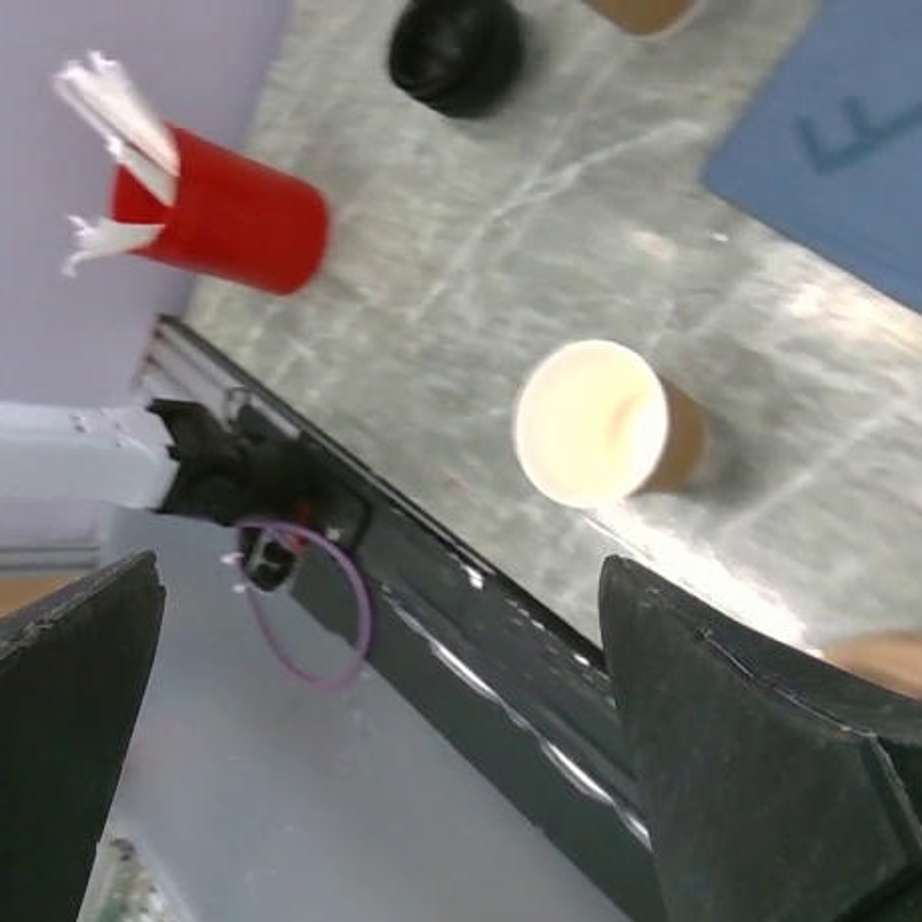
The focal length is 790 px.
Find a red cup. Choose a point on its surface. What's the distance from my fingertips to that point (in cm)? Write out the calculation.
Where the fingertips would meet: at (375, 574), depth: about 14.9 cm
Red cup: at (249, 221), depth: about 64.1 cm
Forward = object depth - fingertip depth = 64.1 - 14.9 = 49.2 cm
Right of the fingertips: about -12.1 cm
Down from the fingertips: about -22.6 cm
Straight-line distance = sqrt(forward^2 + right^2 + down^2) = sqrt(49.2^2 + (-12.1)^2 + (-22.6)^2) = 55.5 cm
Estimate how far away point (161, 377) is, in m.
0.865
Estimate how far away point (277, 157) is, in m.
0.758
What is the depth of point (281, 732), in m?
0.694
